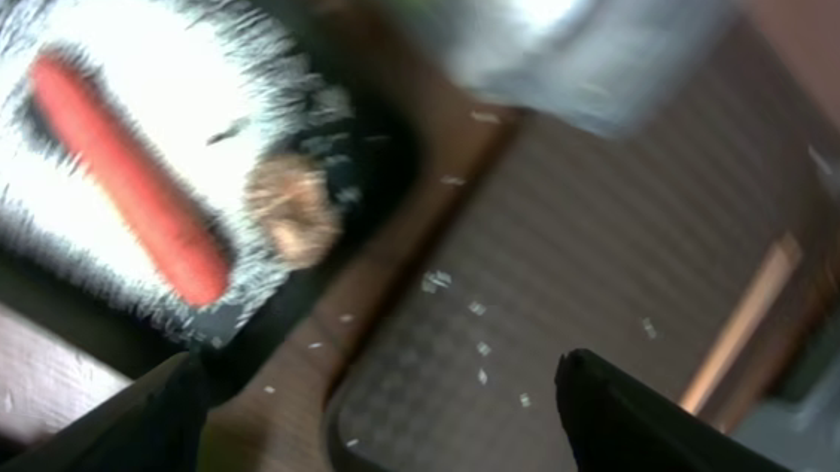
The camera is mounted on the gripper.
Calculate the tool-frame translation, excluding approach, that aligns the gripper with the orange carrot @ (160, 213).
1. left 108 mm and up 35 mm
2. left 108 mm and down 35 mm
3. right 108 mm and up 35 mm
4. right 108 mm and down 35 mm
2
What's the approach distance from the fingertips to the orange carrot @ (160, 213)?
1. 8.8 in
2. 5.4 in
2
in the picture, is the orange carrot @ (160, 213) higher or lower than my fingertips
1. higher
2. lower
1
